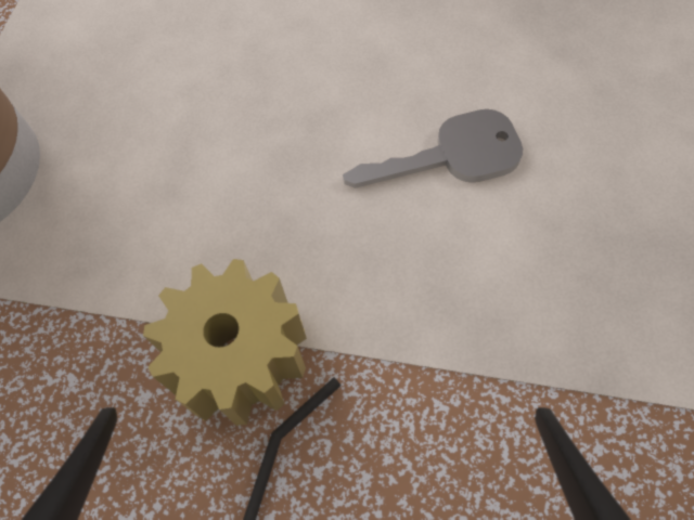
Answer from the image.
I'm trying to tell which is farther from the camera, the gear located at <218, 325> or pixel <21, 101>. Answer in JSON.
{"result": "pixel <21, 101>"}
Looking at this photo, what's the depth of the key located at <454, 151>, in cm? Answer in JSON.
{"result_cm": 20.1}
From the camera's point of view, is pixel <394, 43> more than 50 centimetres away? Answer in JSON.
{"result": false}
